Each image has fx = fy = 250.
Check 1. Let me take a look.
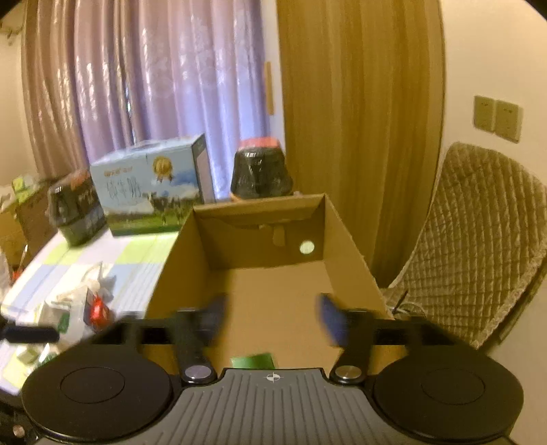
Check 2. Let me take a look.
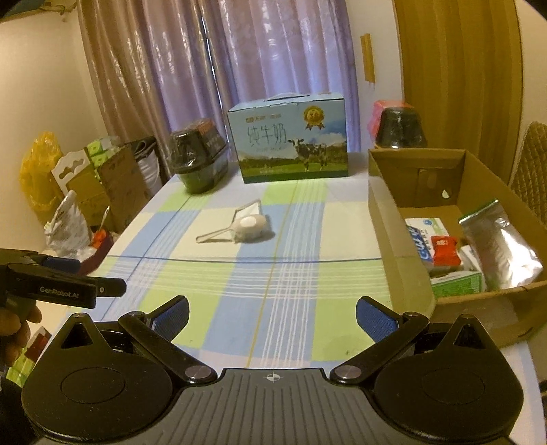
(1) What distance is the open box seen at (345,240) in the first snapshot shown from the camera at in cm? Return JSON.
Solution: {"value_cm": 30.4}
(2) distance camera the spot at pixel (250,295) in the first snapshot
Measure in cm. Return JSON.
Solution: {"value_cm": 40.0}
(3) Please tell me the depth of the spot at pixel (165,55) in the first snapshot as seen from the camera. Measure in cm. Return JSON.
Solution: {"value_cm": 110.5}
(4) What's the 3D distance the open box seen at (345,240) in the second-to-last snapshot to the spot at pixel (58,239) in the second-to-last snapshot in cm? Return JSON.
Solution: {"value_cm": 81.4}
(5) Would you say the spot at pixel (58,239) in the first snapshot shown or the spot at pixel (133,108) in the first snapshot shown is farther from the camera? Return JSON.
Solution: {"value": "spot at pixel (133,108) in the first snapshot shown"}
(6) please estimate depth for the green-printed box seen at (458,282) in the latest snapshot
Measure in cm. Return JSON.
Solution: {"value_cm": 25.1}
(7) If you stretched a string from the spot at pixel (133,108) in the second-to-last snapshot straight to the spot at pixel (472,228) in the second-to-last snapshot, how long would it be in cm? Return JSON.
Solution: {"value_cm": 165.3}
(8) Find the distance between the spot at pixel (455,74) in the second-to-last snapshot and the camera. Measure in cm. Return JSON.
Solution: {"value_cm": 48.7}
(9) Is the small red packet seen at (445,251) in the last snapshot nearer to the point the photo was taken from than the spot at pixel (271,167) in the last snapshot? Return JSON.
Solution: {"value": true}
